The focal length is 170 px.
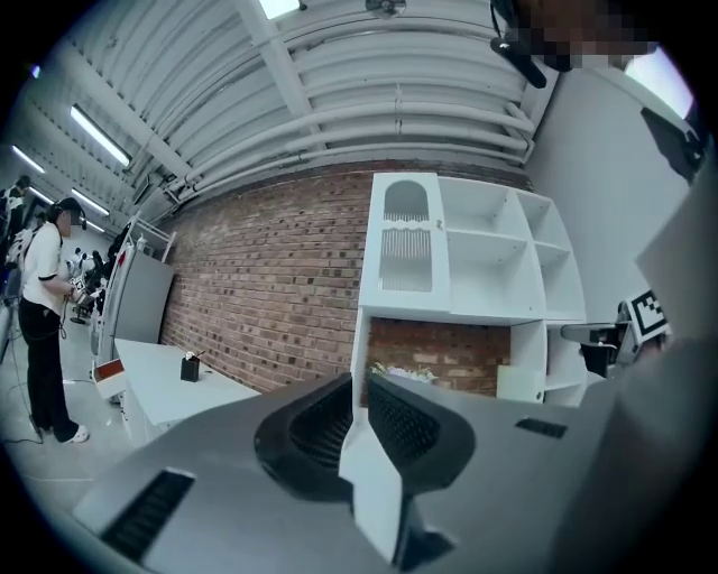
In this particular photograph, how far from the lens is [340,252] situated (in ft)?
3.39

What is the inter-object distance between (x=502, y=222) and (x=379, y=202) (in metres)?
0.68

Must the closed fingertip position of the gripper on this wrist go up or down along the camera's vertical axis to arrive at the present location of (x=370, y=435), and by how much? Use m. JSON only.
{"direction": "down", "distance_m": 0.548}

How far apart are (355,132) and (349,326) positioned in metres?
1.38

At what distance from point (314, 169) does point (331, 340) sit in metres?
1.52

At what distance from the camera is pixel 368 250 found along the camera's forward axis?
24.60 inches

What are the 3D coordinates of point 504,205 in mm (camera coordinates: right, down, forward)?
(774, -442, 682)

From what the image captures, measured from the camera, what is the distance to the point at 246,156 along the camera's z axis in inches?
49.51

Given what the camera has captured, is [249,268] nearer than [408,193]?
No

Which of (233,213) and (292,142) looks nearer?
(292,142)

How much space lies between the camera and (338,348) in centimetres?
86.6

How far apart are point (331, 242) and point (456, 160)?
4.233 ft

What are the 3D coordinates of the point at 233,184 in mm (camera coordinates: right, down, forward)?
(-1552, -1306, 1637)

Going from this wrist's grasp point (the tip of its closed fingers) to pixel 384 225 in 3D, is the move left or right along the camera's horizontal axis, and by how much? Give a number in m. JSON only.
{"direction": "right", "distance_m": 0.094}

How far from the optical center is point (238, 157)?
4.162ft

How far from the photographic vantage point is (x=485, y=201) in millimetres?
733

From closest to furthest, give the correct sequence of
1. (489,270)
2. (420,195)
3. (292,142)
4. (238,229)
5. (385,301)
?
(385,301), (420,195), (489,270), (292,142), (238,229)

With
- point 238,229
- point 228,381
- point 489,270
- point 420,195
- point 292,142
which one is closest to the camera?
point 420,195

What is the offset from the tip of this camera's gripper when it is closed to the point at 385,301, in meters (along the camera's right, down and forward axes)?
(0.081, -0.012, 0.447)

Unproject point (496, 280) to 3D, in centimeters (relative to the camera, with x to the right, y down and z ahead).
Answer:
(71.7, -4.1, 74.0)

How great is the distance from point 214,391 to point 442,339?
48.84 inches

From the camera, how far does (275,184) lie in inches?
56.56

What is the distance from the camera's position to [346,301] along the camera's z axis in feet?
3.07

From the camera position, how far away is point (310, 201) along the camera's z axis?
4.063 ft

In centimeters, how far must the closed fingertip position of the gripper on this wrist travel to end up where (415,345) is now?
77.7

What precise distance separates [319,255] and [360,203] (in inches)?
18.89

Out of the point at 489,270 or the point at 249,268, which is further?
the point at 249,268
